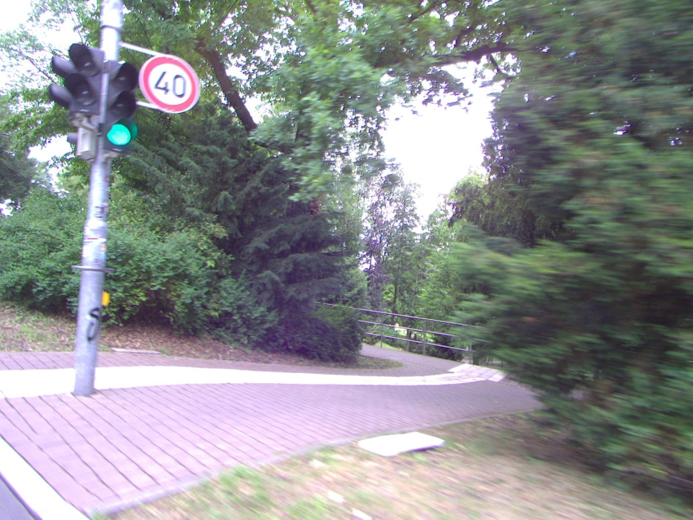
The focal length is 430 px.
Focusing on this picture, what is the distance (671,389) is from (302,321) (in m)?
8.60

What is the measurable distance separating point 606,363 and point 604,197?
4.43 feet

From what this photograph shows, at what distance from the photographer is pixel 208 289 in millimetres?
8778

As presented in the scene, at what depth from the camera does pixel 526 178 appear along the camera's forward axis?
16.0 feet

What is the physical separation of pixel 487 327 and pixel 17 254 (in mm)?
7608

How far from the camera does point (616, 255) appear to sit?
10.9 ft

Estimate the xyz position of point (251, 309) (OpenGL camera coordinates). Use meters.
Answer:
(-2.01, -1.01, -8.98)

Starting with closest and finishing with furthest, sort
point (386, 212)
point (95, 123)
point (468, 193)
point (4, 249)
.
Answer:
point (95, 123) < point (4, 249) < point (468, 193) < point (386, 212)

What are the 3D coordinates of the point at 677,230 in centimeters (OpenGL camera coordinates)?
(207, 17, -271)

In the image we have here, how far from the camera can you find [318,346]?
1075 centimetres

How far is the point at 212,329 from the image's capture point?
878 centimetres

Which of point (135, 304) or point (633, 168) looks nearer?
point (633, 168)

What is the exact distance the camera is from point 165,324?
331 inches

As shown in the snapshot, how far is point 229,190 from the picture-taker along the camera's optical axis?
32.6ft

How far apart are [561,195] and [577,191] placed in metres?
0.70

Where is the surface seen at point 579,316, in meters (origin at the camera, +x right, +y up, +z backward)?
(1.81, -0.42, -3.34)

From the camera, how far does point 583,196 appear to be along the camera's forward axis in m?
3.28

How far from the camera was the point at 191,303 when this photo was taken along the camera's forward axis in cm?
824

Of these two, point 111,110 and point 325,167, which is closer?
point 111,110

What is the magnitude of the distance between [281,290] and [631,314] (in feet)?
24.3

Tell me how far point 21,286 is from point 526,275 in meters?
7.66

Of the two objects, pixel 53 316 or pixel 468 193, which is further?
pixel 468 193

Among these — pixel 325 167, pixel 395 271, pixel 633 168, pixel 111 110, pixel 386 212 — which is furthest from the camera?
pixel 395 271
